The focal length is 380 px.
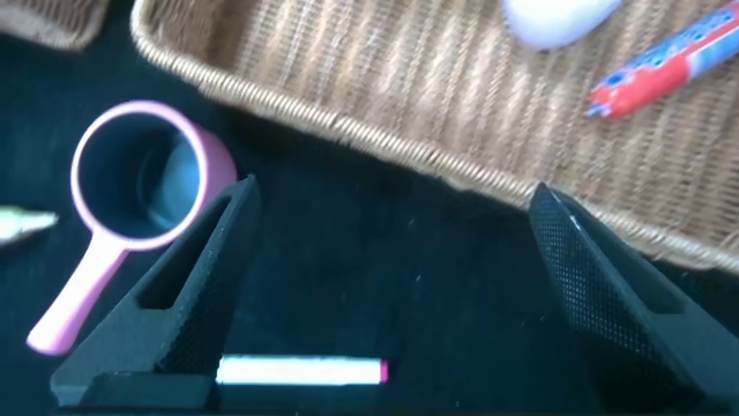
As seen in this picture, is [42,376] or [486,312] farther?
[42,376]

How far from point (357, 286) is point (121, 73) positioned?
0.242 m

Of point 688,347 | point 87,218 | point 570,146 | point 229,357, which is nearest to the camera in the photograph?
point 688,347

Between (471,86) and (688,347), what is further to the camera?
(471,86)

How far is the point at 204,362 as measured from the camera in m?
0.085

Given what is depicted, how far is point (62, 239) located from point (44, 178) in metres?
0.051

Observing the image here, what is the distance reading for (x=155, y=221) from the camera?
278 millimetres

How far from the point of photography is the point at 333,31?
265 millimetres

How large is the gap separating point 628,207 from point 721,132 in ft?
0.250

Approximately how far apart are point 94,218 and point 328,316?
0.163m

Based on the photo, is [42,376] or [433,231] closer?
[433,231]

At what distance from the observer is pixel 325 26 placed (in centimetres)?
26.6

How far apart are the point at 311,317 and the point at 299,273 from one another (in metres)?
0.033

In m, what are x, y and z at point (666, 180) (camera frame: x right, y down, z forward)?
(0.201, -0.021, 0.248)

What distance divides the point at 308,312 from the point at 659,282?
22.4cm

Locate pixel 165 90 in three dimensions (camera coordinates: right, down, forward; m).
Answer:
(-0.152, -0.092, 0.282)

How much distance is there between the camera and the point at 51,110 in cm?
29.1

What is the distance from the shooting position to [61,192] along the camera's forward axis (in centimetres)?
28.9

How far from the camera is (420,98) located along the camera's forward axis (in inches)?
10.21

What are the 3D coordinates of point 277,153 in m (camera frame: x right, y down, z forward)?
(-0.065, -0.043, 0.274)

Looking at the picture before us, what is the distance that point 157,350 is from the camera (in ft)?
0.224

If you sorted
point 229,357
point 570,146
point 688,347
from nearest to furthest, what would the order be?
point 688,347
point 570,146
point 229,357

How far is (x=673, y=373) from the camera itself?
0.065 metres
